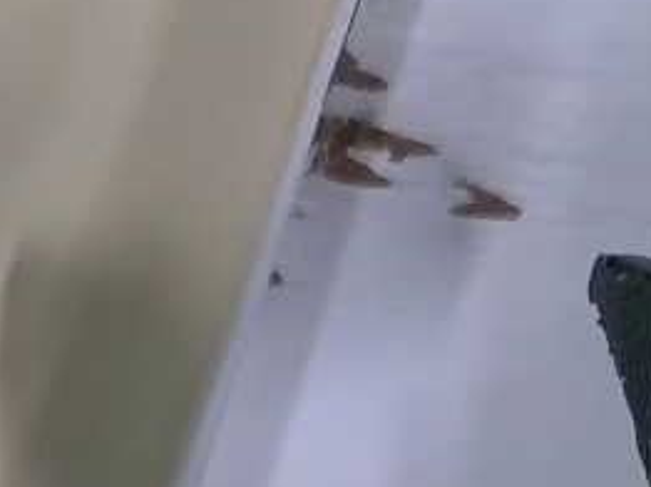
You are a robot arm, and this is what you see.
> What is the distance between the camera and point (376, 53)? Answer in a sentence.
From where the picture was taken, point (376, 53) is about 0.134 m away.
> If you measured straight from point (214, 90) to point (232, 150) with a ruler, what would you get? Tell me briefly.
distance from point (214, 90) to point (232, 150) is roughly 0.008 m
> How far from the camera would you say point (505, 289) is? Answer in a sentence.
Relative to the camera, point (505, 289) sits at a depth of 0.133 m.
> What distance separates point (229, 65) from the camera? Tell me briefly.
The distance from the camera to point (229, 65) is 0.130 m.
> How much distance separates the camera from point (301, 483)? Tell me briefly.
The z-distance from the camera to point (301, 483) is 0.122 m.
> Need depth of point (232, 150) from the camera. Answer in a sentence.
The distance from the camera to point (232, 150) comes out to 0.128 m.
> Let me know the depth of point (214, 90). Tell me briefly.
Along the camera's viewing axis, point (214, 90) is 0.129 m out.
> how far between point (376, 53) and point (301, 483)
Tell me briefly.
Point (376, 53) and point (301, 483) sit about 0.057 m from each other.
